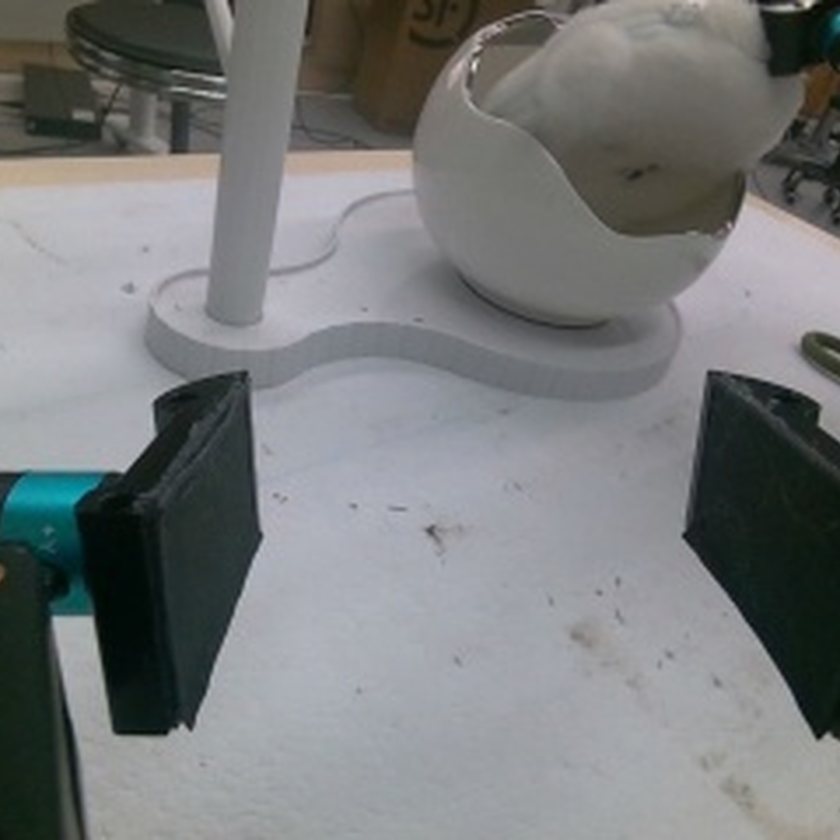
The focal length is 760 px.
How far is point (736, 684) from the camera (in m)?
0.21
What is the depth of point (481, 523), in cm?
23.6
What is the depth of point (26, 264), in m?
0.29
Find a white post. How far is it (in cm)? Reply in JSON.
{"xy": [246, 124], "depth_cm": 22.8}
